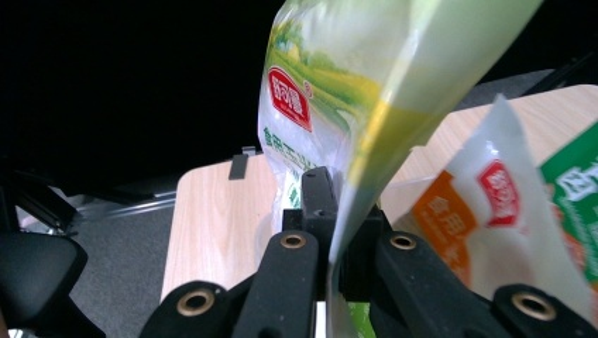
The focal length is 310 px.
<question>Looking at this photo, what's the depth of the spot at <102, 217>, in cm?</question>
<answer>Roughly 127.1 centimetres from the viewpoint.</answer>
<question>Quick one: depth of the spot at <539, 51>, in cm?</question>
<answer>Roughly 102.9 centimetres from the viewpoint.</answer>
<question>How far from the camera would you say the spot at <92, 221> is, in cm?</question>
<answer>126.6 centimetres from the camera.</answer>
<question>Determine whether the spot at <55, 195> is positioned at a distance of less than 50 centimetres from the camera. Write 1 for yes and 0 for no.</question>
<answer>0</answer>
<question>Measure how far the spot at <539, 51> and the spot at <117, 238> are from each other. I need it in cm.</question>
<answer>My estimate is 167.0 centimetres.</answer>
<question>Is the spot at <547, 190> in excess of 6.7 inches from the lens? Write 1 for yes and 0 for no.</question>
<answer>1</answer>
